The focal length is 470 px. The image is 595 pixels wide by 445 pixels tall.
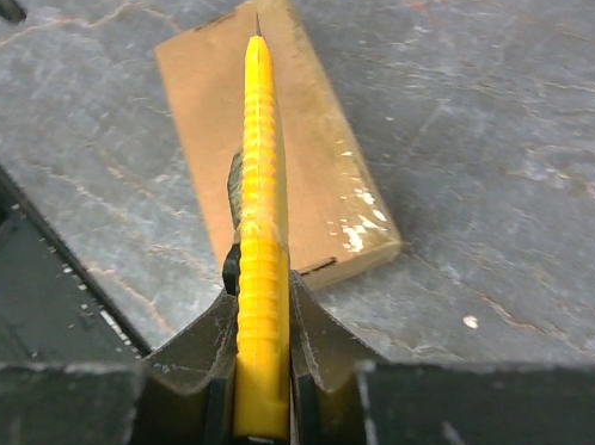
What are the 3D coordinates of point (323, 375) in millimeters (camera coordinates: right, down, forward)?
(4, 25, 76)

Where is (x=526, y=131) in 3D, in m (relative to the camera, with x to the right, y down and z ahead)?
(0.140, -0.056, 0.291)

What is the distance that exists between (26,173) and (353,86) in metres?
0.265

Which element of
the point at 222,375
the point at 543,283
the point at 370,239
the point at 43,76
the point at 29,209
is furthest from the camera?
the point at 43,76

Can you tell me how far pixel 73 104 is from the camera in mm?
370

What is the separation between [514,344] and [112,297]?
0.256 metres

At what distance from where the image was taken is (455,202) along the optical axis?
0.950ft

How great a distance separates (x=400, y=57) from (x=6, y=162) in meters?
0.320

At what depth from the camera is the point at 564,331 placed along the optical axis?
0.261m

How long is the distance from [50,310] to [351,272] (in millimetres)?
220

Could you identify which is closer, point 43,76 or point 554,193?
point 554,193

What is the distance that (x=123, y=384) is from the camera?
0.117 ft

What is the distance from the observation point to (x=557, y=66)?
11.67 inches

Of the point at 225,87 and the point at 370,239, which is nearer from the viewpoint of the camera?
the point at 370,239

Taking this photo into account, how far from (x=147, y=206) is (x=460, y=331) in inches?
8.77

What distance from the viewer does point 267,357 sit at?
0.293ft

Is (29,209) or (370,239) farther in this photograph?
(29,209)

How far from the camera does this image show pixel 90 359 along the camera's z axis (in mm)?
312

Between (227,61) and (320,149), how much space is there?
3.48 inches

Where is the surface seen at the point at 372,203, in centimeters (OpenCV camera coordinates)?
(3.9, -1.0, 24.5)

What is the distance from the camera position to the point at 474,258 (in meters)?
0.280

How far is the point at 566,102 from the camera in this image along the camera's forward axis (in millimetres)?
290

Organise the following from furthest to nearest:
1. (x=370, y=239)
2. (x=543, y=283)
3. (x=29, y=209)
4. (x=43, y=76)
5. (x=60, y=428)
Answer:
(x=43, y=76) → (x=29, y=209) → (x=543, y=283) → (x=370, y=239) → (x=60, y=428)
